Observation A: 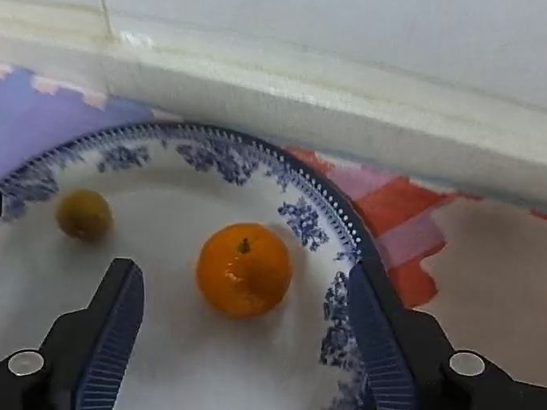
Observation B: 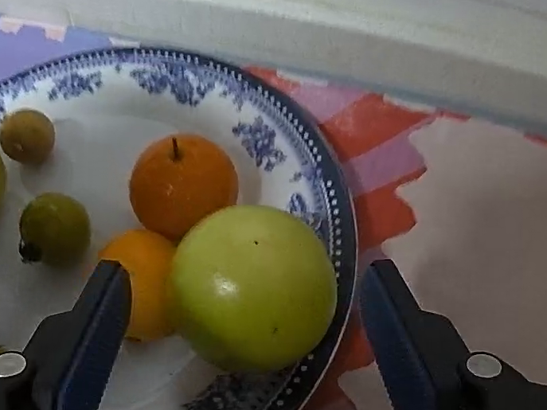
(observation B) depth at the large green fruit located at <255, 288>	0.120 meters.
